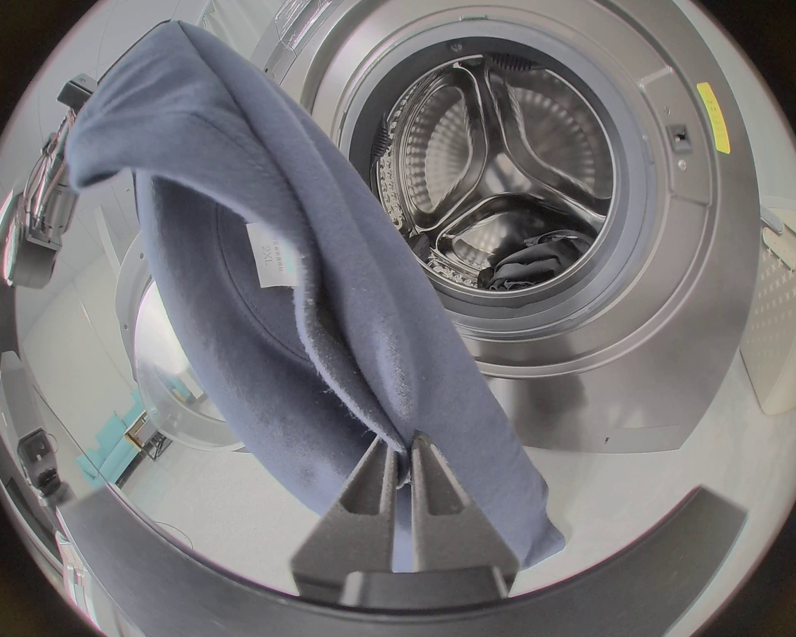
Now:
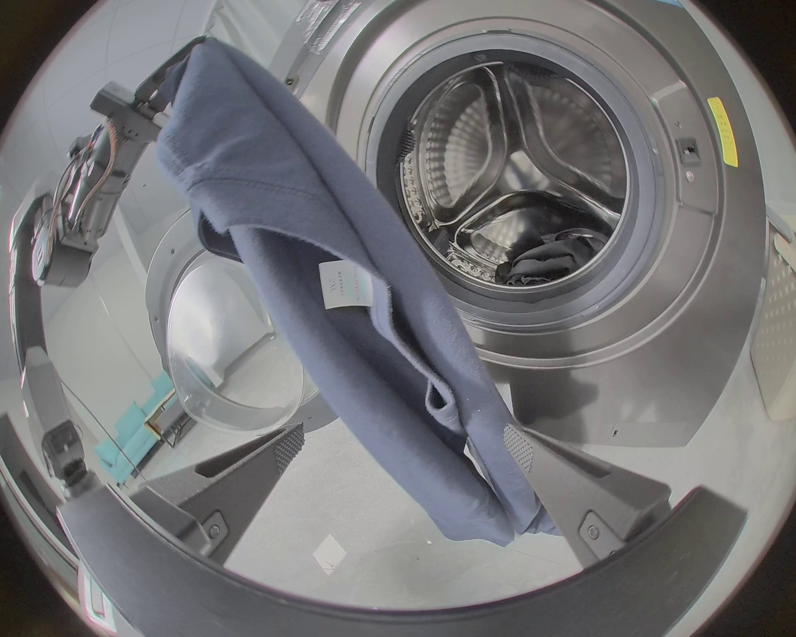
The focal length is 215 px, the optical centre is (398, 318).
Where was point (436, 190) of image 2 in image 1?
[417, 196]
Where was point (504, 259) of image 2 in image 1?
[486, 265]
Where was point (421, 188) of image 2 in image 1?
[401, 193]
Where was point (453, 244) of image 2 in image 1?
[434, 250]
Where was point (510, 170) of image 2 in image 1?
[491, 173]
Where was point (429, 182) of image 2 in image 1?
[410, 188]
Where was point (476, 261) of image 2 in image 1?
[458, 267]
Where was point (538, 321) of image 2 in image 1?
[524, 326]
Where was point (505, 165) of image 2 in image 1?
[486, 168]
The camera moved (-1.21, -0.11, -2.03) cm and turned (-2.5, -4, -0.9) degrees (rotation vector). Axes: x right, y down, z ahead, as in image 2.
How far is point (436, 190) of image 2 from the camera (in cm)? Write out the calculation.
In image 1: (417, 196)
Lens distortion: too large to triangulate
Depth ≈ 50.5 cm
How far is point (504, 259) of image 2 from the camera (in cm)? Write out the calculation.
In image 1: (486, 265)
Lens distortion: too large to triangulate
Depth ≈ 52.5 cm
